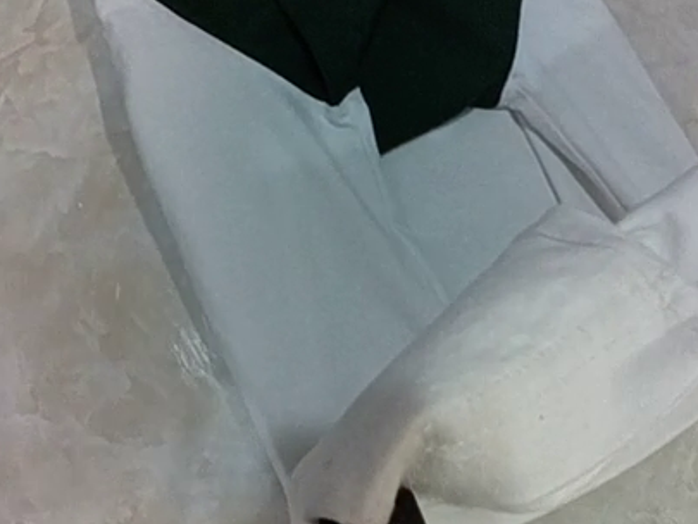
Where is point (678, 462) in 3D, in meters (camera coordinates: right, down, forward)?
(0.159, 0.102, 0.246)

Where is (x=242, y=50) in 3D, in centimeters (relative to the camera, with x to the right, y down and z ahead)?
(-4.9, -9.4, 24.8)

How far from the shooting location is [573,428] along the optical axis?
0.355ft

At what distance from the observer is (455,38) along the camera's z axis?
0.264m

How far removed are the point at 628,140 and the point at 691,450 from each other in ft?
0.530

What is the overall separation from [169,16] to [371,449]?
0.229 meters

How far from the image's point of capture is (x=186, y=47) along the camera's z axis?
245 millimetres

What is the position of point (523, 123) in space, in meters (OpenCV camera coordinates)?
(0.085, -0.067, 0.271)

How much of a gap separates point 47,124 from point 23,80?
3.1cm

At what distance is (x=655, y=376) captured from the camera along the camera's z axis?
0.119m

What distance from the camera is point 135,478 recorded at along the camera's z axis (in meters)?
0.221

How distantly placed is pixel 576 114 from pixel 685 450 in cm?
17.8

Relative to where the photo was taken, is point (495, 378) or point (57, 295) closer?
point (495, 378)

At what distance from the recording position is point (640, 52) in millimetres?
293

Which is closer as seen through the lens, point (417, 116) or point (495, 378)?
point (495, 378)

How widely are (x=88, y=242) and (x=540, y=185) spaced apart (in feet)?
0.679

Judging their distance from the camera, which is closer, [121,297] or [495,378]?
[495,378]

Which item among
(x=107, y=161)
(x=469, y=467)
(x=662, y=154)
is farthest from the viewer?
(x=662, y=154)

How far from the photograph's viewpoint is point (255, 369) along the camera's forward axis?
9.29 inches

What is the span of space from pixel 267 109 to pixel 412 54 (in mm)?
74

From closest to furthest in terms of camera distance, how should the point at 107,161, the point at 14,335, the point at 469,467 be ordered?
the point at 469,467, the point at 14,335, the point at 107,161

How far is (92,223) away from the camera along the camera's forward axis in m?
0.240

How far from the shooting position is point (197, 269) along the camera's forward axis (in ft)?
0.792
